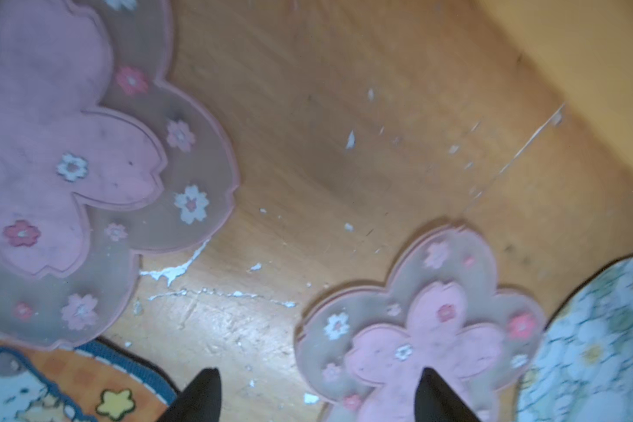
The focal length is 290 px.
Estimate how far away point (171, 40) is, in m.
0.112
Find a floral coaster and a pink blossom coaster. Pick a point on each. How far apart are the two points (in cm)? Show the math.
Floral coaster: pixel (618, 374), depth ≈ 21.0 cm
Pink blossom coaster: pixel (438, 320), depth ≈ 16.6 cm
Offset in the image plane ≈ 16.0 cm
Depth offset = 21.0 − 16.6 = 4.4 cm
Total distance = √(offset in the image plane² + depth offset²) = √(16.0² + 4.4²) = 16.6 cm
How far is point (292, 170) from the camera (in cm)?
13.1
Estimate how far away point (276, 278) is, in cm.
14.1
